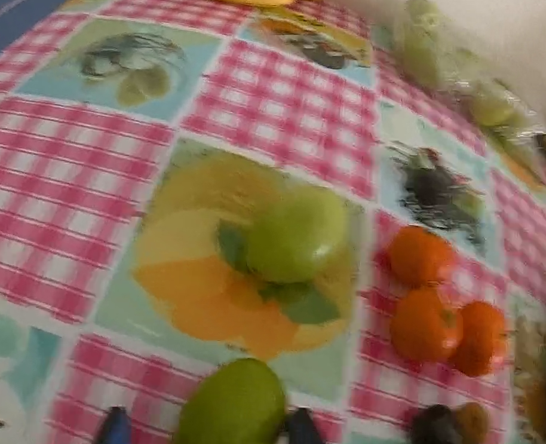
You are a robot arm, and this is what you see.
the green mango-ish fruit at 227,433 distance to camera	9.4 centimeters
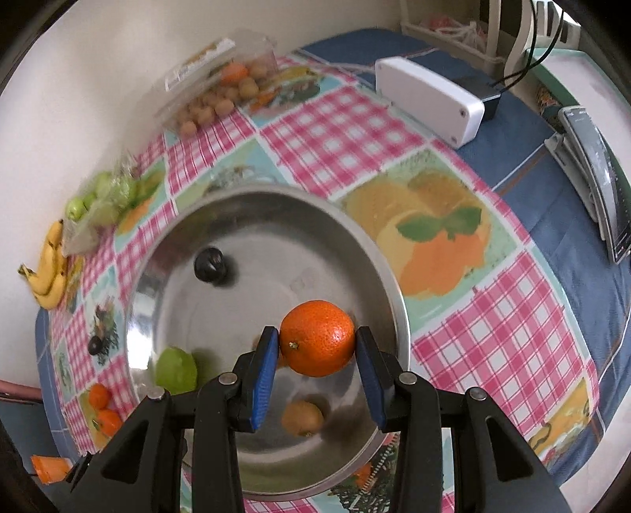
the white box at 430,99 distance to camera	15.2 centimeters
